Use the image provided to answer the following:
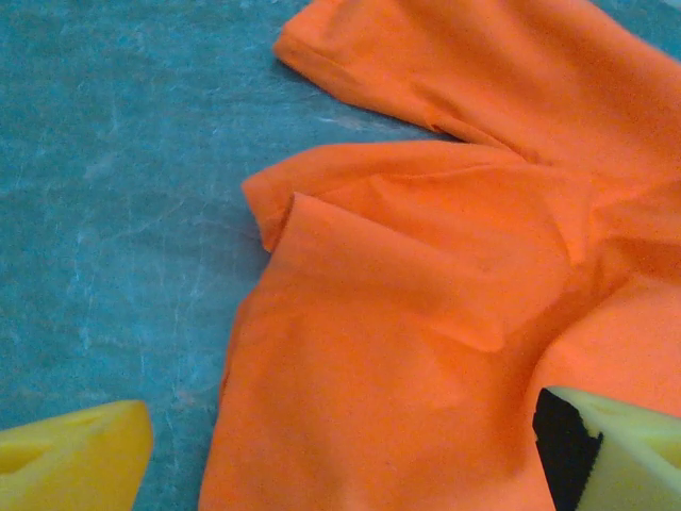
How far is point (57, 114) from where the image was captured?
25.1cm

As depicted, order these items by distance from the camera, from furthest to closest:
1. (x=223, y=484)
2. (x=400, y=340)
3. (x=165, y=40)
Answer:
(x=165, y=40) → (x=400, y=340) → (x=223, y=484)

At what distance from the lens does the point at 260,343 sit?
0.726 ft

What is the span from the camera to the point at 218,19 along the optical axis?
30.5 cm

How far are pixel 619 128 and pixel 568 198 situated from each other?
0.217 ft

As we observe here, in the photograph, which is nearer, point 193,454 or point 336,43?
point 193,454

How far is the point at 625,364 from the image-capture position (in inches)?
9.86

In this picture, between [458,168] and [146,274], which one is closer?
[146,274]

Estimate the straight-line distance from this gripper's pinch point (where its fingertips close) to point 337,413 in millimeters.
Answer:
121

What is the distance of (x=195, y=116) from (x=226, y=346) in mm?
151

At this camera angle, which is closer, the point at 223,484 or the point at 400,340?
the point at 223,484

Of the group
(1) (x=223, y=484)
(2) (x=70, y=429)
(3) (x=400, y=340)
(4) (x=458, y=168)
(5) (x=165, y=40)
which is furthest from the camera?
(5) (x=165, y=40)

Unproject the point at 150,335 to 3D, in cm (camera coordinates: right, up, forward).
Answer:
(-9.8, -4.2, 22.1)

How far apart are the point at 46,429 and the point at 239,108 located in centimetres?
24.6

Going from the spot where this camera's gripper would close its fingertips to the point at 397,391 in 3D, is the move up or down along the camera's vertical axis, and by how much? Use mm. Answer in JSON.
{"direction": "down", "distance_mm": 36}

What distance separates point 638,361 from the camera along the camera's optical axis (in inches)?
9.91

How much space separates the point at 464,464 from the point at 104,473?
0.636ft

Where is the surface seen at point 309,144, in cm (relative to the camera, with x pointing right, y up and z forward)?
(-1.8, 7.7, 28.7)

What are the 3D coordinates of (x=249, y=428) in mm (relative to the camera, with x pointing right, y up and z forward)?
(-43, -85, 207)

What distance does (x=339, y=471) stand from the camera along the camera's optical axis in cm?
19.7

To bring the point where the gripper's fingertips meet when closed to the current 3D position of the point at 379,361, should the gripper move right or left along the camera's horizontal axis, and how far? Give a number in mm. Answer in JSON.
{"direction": "right", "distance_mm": 22}

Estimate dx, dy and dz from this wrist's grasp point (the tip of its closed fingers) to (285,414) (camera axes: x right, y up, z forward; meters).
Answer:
(-0.026, -0.044, 0.114)

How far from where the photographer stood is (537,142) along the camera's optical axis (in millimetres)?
297

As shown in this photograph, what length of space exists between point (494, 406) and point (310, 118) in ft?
0.722

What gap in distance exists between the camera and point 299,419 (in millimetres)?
206

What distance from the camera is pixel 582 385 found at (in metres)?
0.242

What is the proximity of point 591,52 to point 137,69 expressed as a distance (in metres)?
0.303
